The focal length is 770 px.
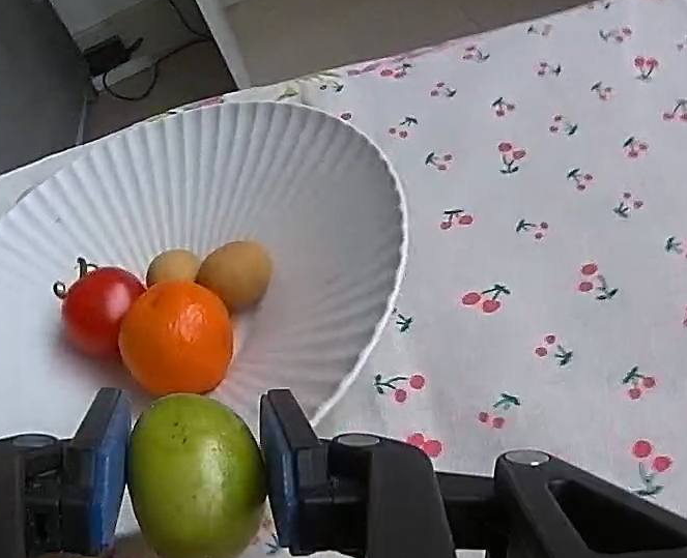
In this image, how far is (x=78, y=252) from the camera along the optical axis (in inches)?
13.49

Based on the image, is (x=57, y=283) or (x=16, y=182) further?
(x=16, y=182)

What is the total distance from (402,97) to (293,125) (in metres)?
0.07

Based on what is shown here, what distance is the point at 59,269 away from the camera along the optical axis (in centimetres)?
33.8

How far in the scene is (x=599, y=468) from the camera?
0.23m

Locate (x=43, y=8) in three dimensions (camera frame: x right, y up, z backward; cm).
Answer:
(-44.7, 41.3, -105.7)

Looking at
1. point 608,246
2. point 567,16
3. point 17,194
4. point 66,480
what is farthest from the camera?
point 17,194

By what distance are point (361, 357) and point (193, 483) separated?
110 millimetres

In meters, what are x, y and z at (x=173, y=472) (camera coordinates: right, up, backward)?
(-0.027, -0.032, -0.123)

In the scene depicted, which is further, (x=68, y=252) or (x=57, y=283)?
(x=68, y=252)

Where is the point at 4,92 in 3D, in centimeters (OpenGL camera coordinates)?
(-38.8, 21.7, -81.4)

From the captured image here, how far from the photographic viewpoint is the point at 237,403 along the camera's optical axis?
0.27 meters

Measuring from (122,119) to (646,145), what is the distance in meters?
0.96

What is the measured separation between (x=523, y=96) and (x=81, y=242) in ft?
0.72

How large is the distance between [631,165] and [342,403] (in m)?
0.16

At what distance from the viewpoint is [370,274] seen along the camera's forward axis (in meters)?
0.26

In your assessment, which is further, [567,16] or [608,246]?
[567,16]

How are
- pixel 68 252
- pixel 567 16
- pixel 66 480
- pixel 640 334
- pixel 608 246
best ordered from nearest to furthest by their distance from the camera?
pixel 66 480 < pixel 640 334 < pixel 608 246 < pixel 68 252 < pixel 567 16

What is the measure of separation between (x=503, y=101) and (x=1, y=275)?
0.820ft

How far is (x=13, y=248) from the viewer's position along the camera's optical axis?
13.36 inches

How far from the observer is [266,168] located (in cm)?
33.0

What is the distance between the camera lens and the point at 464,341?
0.915ft

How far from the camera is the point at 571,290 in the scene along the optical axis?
0.920 ft
